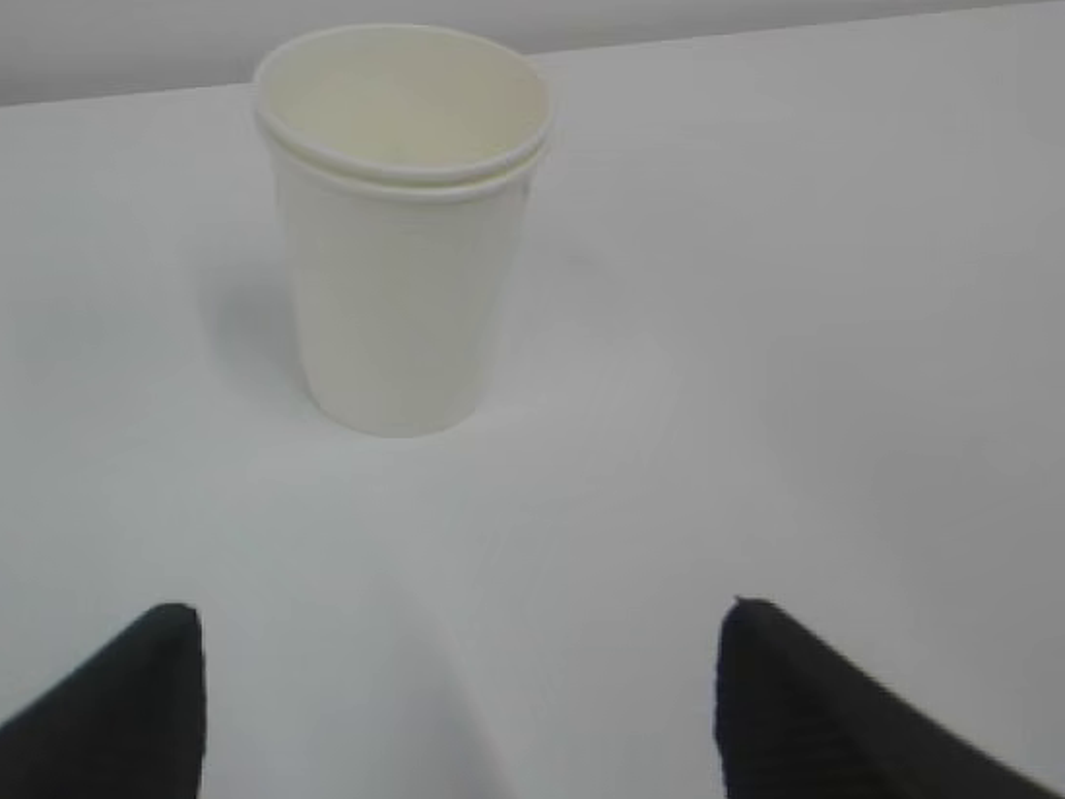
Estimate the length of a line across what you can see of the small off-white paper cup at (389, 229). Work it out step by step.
Real size ≈ 5.7 cm
Endpoints: (287, 249), (525, 203)
Size in pixels = √((525 - 287)² + (249 - 203)²) = 242 px
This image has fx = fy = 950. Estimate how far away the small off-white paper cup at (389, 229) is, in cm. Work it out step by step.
Distance = focal length · real size / size in pixels = 950 · 5.7 / 242 = 22.4 cm
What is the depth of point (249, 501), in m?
0.237
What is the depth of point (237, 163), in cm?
35.7
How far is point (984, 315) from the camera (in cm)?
31.6
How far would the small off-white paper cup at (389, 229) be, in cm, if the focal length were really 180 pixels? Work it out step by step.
Distance = focal length · real size / size in pixels = 180 · 5.7 / 242 = 4.2 cm
